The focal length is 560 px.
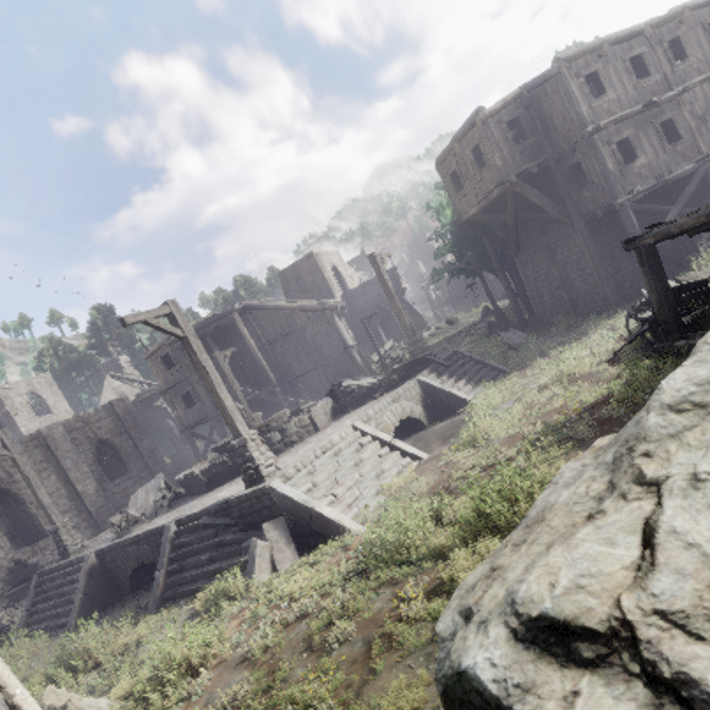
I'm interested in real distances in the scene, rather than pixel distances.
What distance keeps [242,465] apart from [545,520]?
36.2ft

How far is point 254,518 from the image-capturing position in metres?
12.9

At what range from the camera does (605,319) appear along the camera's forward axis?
20792mm

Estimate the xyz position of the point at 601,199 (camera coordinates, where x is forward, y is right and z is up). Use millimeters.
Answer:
(22228, 9716, 5991)

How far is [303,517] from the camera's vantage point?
12.1 meters

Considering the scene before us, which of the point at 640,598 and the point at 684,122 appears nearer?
the point at 640,598

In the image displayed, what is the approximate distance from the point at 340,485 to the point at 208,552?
11.6 feet

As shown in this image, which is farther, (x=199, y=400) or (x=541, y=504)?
(x=199, y=400)

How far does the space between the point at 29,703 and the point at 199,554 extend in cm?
576

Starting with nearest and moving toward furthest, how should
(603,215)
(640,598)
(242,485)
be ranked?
(640,598) → (242,485) → (603,215)

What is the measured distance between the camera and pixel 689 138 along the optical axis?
2261 centimetres

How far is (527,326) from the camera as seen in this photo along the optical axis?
101 feet

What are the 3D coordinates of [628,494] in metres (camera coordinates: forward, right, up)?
(3.09, 1.58, -0.81)

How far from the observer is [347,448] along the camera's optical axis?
48.6 feet

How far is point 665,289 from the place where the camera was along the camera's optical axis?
38.7ft

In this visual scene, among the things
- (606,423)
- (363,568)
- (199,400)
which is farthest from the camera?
(199,400)

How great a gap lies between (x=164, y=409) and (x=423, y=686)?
48.9m

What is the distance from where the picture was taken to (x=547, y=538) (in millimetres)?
3188

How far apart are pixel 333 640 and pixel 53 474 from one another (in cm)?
3337

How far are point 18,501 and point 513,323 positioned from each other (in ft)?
102

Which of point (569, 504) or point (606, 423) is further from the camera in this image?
point (606, 423)

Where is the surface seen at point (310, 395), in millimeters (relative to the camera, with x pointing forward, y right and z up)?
(38871, -2931, -2925)

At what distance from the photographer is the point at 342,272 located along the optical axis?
183ft
